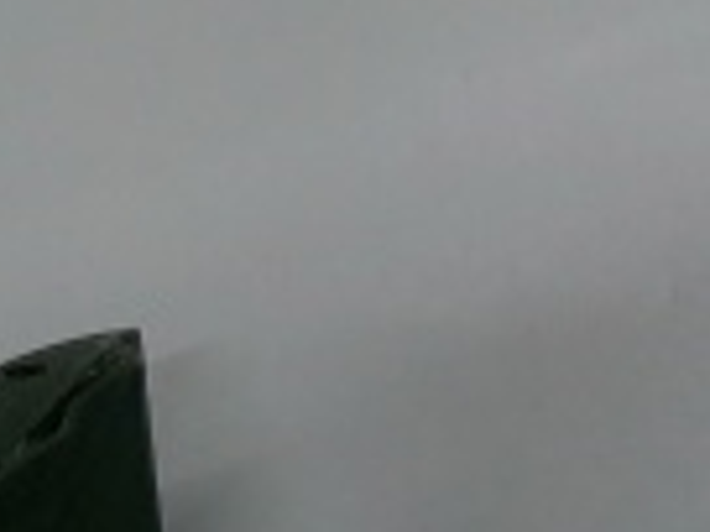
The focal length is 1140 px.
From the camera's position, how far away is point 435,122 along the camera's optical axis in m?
0.126

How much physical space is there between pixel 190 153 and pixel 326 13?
0.024m

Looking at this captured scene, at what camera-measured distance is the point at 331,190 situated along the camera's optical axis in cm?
12.3

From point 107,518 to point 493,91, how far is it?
0.067m

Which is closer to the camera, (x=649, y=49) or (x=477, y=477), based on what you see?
(x=477, y=477)

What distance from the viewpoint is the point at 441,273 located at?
116 mm

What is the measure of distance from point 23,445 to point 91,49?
7.3 cm

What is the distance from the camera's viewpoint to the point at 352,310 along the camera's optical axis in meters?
0.115

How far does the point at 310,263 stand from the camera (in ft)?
0.390

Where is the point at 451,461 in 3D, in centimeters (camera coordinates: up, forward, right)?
(-1.8, 10.6, 0.9)

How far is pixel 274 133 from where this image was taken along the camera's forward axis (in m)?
0.128

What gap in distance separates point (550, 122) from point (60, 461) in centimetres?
6.9

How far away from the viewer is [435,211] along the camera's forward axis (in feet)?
0.395

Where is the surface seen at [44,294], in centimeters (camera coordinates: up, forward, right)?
(-0.3, 12.1, -3.1)

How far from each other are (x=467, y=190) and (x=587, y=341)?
0.072 ft

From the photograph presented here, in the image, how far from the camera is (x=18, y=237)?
12.5cm

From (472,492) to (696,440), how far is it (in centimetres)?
2.2

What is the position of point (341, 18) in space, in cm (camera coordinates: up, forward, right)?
(2.9, 13.5, -0.1)

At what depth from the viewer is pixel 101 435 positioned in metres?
0.083
